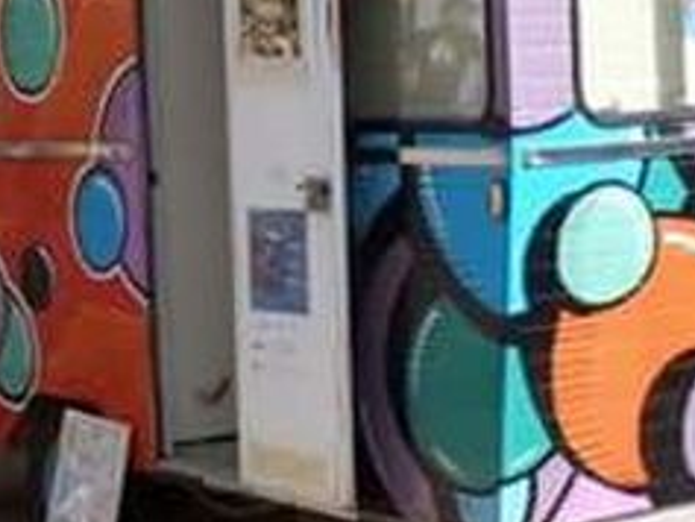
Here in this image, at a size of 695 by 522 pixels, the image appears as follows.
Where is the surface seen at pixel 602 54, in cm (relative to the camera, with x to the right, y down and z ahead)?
(63, -51, 618)

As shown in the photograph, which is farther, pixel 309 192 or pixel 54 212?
pixel 54 212

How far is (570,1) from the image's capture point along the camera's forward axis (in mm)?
6059

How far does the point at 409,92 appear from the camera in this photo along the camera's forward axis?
631 centimetres

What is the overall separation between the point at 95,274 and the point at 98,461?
56 cm

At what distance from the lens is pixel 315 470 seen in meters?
6.53

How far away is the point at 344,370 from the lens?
21.0ft

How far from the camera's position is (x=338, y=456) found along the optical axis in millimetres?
6434

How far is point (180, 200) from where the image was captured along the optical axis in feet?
24.1

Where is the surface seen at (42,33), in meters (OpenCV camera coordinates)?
(-0.94, -0.70, 7.59)

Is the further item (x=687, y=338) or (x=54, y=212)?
(x=54, y=212)

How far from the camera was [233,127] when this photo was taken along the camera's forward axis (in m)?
6.71

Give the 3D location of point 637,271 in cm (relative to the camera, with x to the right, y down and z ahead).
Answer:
(73, 3, 630)

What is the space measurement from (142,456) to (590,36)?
2006 mm

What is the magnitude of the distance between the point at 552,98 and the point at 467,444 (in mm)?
884

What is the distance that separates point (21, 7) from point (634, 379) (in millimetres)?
2444

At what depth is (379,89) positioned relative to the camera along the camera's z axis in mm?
6404

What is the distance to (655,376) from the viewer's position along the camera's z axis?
639cm

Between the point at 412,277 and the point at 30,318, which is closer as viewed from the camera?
the point at 412,277

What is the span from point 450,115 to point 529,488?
942mm

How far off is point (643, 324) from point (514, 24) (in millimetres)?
884
